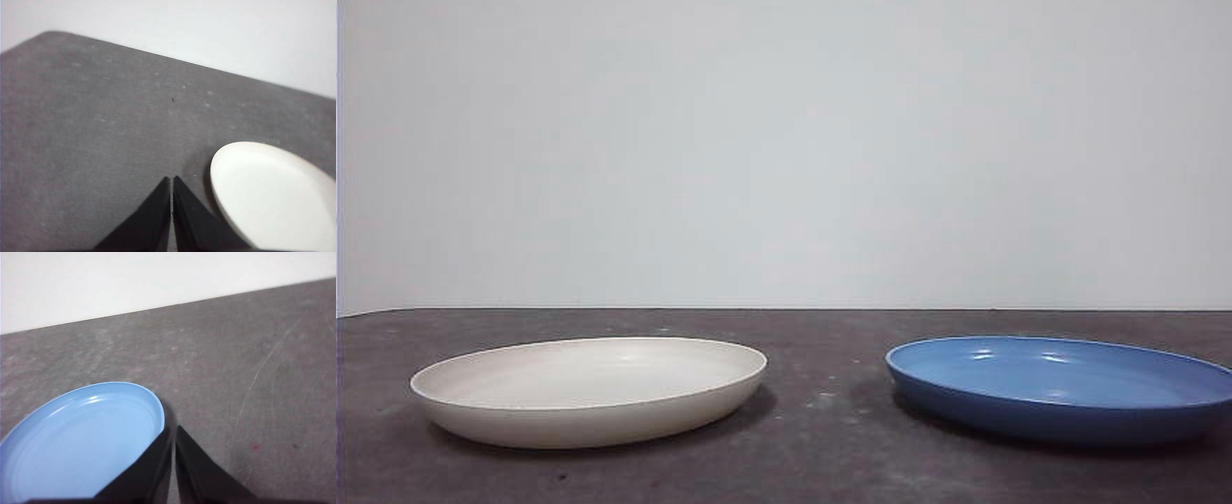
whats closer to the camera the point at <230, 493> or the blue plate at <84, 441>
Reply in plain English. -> Of the blue plate at <84, 441> and the point at <230, 493>, the one nearer the lens is the point at <230, 493>.
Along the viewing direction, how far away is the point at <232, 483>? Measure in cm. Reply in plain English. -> The point at <232, 483> has a depth from the camera of 7.3 cm.
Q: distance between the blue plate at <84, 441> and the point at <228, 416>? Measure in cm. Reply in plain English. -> In the real scene, the blue plate at <84, 441> and the point at <228, 416> are separated by 17.9 cm, point to point.
